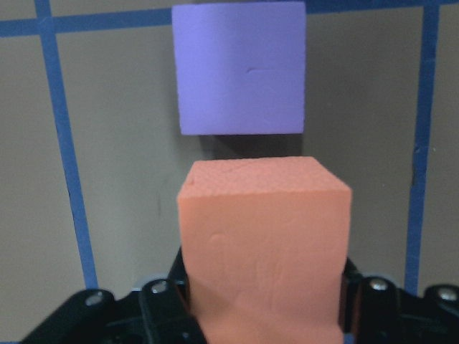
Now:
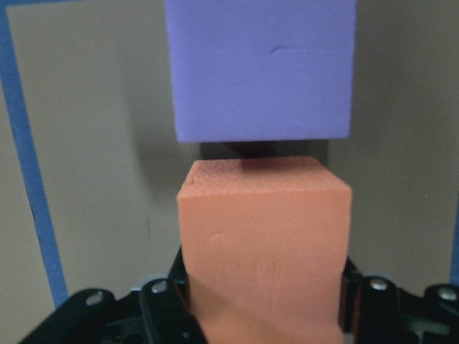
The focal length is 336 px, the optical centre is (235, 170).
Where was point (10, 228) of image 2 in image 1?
[50, 206]
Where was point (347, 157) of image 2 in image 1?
[318, 152]
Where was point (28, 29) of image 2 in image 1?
[71, 50]
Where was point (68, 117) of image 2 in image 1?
[99, 118]
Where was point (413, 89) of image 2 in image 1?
[370, 98]
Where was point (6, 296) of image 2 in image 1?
[45, 261]
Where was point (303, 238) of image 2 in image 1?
moved
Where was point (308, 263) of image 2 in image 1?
moved
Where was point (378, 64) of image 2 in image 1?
[341, 79]
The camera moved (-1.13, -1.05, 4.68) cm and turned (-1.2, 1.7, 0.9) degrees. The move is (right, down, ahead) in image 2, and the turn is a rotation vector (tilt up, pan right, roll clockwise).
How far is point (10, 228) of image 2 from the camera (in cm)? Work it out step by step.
Match in image 1: (50, 206)
Lens distortion: small
With the camera's turn undone = (50, 206) rotated by (1.2, -1.7, -0.9) degrees = (38, 202)
Parallax in x = 38 - 10 = 28 px
Pixels from centre = 38 - 235 = -197 px
Depth = (focal length * move right - pixels from centre * move ahead) / parallax = (336 * (-1.13) - (-197) * 4.68) / 28 = (-379.68 - (-921.96)) / 28 = 542.28 / 28 = 19.4 cm
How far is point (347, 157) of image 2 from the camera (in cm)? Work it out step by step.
Match in image 1: (318, 152)
Lens distortion: small
With the camera's turn undone = (318, 152) rotated by (1.2, -1.7, -0.9) degrees = (307, 144)
Parallax in x = 307 - 347 = -40 px
Pixels from centre = 307 - 235 = 72 px
Depth = (focal length * move right - pixels from centre * move ahead) / parallax = (336 * (-1.13) - 72 * 4.68) / (-40) = (-379.68 - 336.96) / (-40) = -716.64 / (-40) = 17.9 cm
